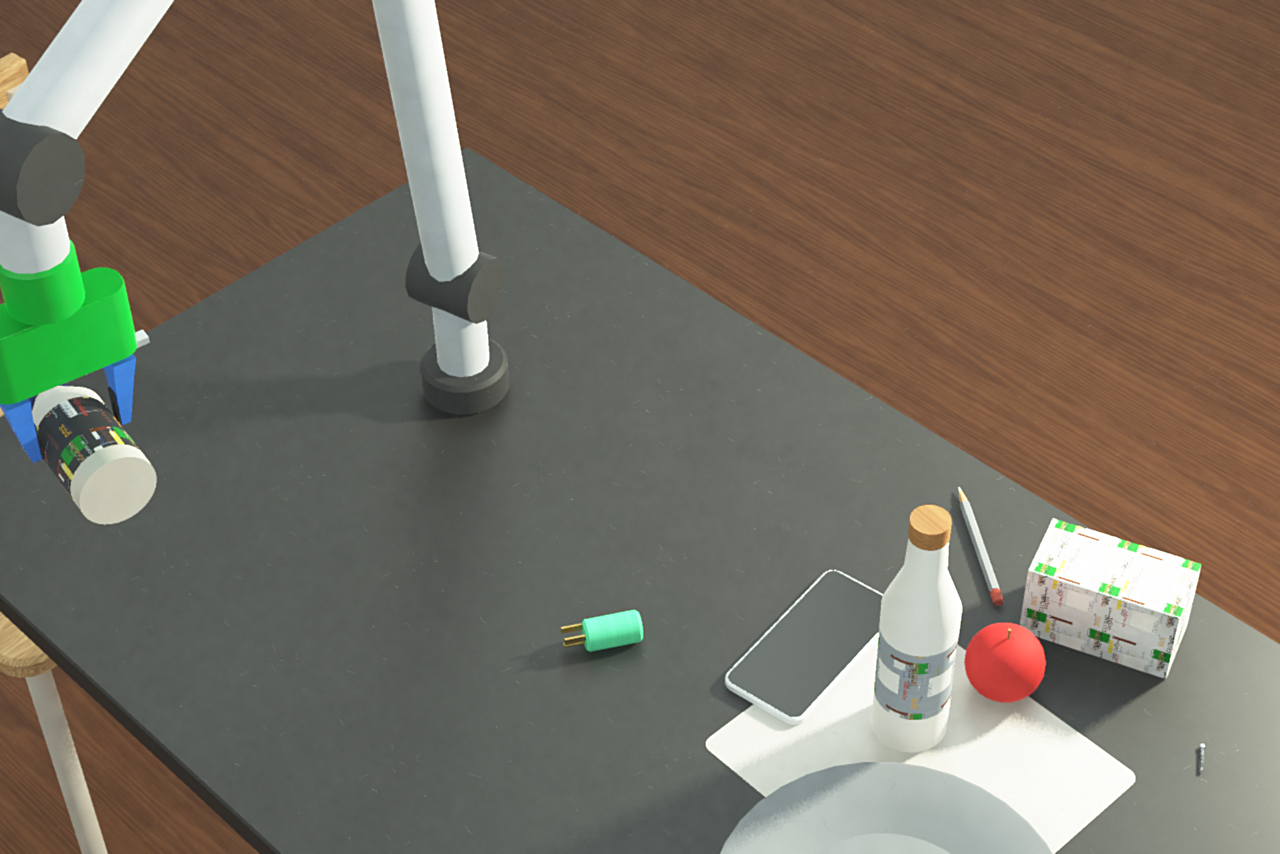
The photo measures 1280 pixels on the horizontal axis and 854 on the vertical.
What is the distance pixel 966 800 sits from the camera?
5.449 ft

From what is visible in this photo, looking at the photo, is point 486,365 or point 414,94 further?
point 486,365

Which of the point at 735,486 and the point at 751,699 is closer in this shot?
the point at 751,699

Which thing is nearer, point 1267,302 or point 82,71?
point 82,71

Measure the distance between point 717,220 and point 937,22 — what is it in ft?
2.363

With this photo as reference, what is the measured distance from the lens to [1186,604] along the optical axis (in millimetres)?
1736

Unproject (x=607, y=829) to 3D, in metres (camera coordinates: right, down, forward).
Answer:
(-0.025, 0.307, 1.667)

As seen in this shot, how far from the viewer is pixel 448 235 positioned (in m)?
1.873

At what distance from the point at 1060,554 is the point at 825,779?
0.275m

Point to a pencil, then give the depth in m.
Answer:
[980,550], 1.861 m

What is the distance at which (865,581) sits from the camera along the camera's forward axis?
6.066 ft

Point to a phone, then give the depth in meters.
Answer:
[809,648], 1.784 meters

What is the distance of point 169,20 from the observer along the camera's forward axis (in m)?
4.083

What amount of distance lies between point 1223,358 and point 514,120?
1.290 metres

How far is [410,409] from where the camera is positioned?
2.014 metres

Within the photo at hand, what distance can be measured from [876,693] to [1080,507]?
4.895 ft

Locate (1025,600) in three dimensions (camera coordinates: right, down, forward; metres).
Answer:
(0.314, 0.141, 1.778)

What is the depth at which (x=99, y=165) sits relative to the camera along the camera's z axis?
3755 mm

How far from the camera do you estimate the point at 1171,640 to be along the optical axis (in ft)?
5.690
